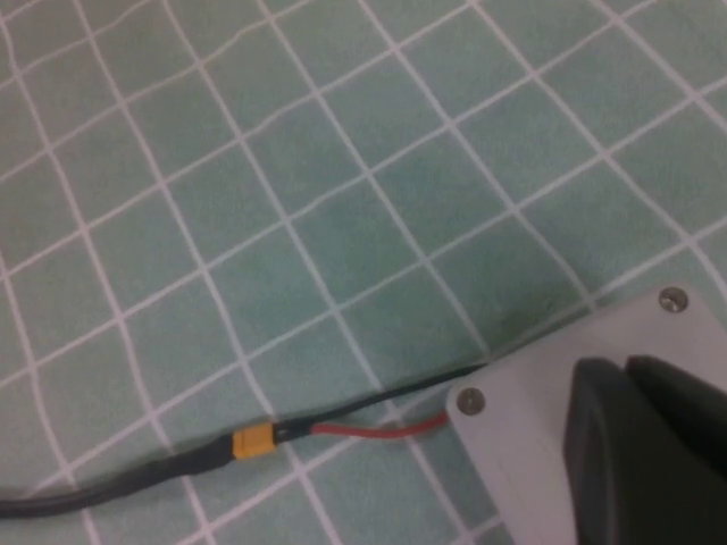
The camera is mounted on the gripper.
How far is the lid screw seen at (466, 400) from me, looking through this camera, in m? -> approx. 0.184m
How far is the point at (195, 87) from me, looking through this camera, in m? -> approx. 0.324m
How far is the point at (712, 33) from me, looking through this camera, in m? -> approx. 0.280m
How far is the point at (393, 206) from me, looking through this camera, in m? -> approx. 0.281m
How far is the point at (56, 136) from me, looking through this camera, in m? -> approx. 0.329m
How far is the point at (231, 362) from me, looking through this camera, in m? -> approx. 0.269m
